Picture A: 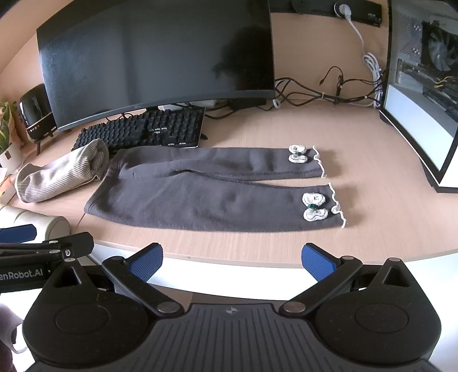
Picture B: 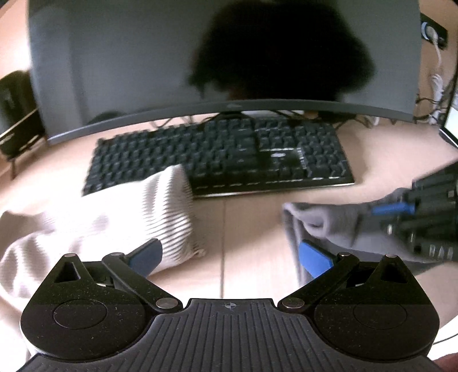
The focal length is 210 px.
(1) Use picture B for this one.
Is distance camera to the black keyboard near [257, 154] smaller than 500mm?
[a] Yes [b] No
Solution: a
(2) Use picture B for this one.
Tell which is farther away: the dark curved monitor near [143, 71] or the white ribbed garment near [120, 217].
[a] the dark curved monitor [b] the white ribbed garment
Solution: a
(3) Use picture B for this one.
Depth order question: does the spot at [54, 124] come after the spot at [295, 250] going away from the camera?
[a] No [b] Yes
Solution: b
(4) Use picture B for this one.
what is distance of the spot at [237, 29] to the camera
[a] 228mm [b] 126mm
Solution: a
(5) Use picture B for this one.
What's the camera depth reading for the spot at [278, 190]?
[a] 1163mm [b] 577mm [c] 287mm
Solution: c
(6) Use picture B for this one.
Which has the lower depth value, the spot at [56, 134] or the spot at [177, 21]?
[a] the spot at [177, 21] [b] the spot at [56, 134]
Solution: a
